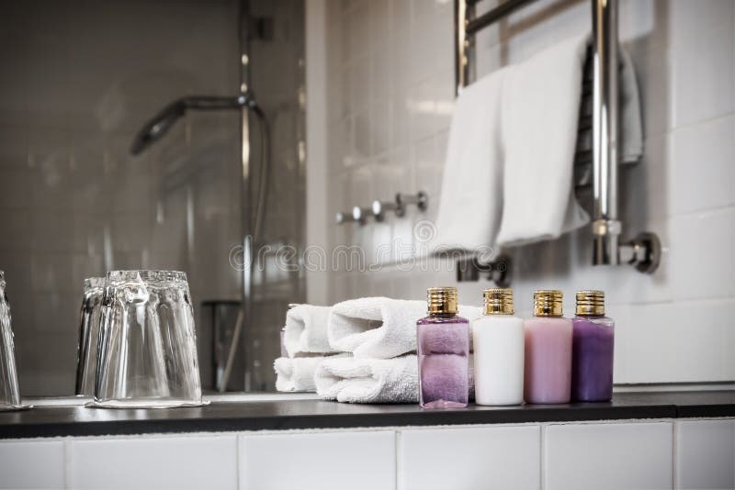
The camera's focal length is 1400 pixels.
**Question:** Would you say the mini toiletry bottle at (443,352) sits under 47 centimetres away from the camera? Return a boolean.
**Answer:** False

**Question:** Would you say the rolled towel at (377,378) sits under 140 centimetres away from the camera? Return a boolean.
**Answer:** True

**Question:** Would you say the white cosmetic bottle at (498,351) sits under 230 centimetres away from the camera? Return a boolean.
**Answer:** True

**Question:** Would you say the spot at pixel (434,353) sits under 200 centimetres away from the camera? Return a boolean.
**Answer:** True

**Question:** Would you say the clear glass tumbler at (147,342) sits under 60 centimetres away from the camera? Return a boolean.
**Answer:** False

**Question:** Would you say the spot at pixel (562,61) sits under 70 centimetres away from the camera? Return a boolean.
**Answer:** False

